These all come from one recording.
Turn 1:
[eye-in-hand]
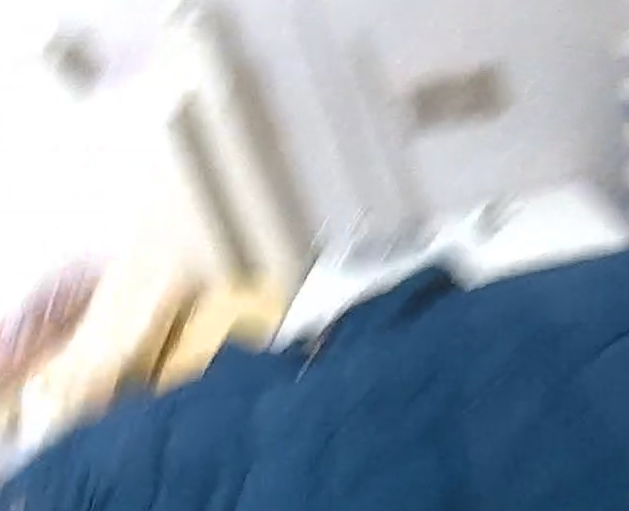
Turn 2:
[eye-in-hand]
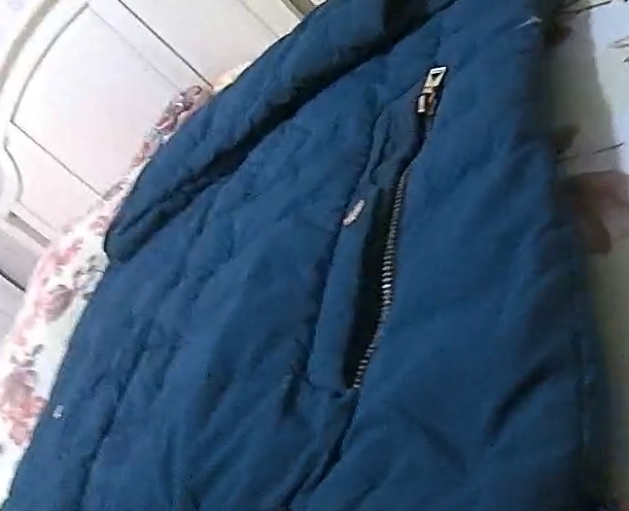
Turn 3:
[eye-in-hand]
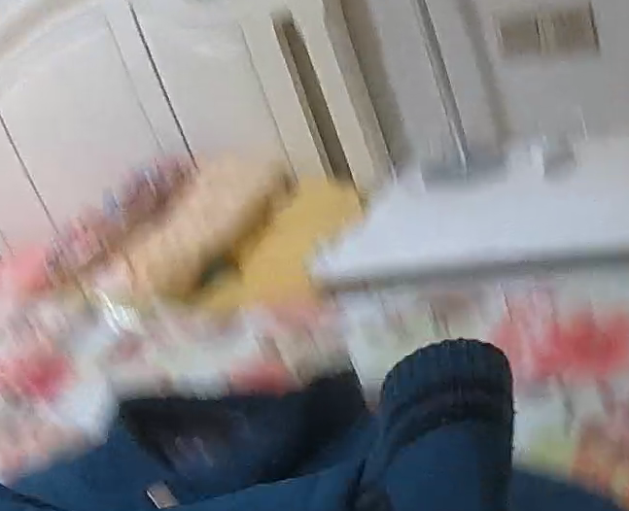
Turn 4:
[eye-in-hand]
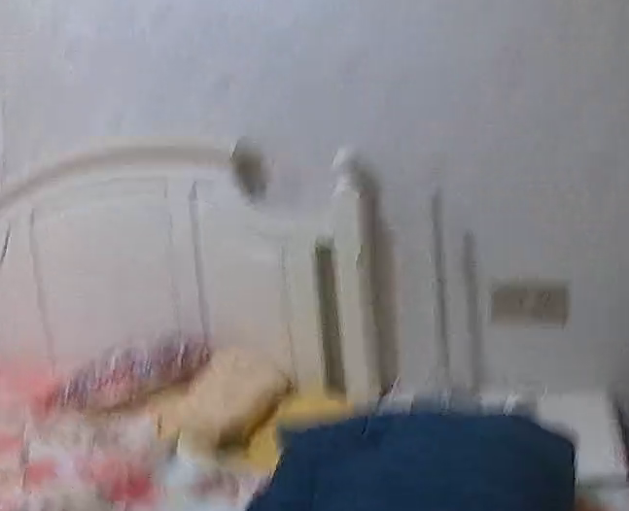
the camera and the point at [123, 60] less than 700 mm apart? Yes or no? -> no
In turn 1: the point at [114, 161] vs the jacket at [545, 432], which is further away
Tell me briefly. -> I think the point at [114, 161].
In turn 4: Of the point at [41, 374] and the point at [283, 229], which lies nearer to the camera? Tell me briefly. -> That's the point at [283, 229].
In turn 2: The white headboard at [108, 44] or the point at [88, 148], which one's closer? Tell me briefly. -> The white headboard at [108, 44] sits closer.
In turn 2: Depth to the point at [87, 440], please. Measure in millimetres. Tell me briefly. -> Estimated at 335 mm.
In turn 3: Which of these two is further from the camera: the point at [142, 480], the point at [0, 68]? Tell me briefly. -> The point at [0, 68] is deeper.
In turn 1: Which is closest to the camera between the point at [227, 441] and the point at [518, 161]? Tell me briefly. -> I'd say the point at [227, 441].
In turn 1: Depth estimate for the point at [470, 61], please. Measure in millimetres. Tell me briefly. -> It's 984 mm away.
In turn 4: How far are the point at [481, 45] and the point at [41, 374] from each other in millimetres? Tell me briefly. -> I get 1514 mm.
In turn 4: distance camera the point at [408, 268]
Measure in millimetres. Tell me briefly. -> Roughly 1390 mm.
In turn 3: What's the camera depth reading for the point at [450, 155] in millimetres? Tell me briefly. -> Its depth is about 1100 mm.
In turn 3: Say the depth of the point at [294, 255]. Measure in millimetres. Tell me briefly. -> That's 1018 mm.
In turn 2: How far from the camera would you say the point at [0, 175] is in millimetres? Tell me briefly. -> About 1960 mm from the camera.
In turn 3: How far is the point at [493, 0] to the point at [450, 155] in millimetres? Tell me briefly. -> Looks like 305 mm.
